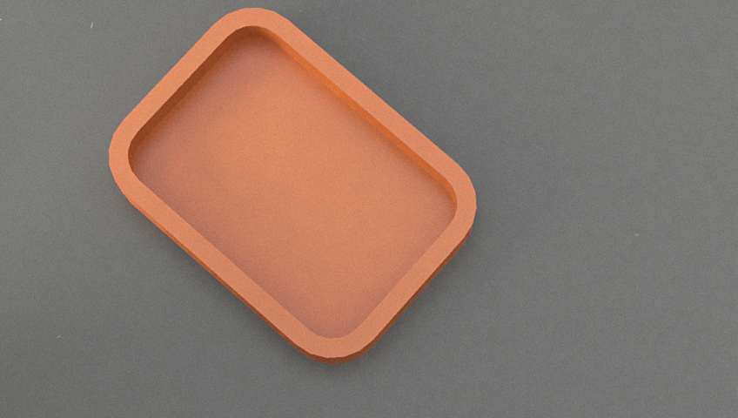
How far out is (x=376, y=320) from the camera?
25.02 inches

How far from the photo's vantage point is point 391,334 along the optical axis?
0.651m

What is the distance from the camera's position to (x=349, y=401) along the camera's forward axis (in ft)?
2.118

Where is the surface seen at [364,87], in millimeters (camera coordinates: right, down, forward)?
(-2, -45, 655)

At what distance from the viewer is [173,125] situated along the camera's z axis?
2.184ft

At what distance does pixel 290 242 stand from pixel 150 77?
0.084 metres

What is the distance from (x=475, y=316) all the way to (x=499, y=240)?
30 millimetres

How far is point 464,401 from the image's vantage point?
2.117ft

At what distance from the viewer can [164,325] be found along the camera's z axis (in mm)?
652

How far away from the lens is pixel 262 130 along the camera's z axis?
665 millimetres

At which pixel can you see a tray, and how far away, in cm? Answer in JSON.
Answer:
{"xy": [293, 185], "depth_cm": 66.0}

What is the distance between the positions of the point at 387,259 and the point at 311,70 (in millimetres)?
76

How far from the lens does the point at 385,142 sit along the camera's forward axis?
0.664 metres

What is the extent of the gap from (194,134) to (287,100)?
1.46 inches

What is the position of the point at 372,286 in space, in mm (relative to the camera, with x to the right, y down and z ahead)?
(1, 28, 652)
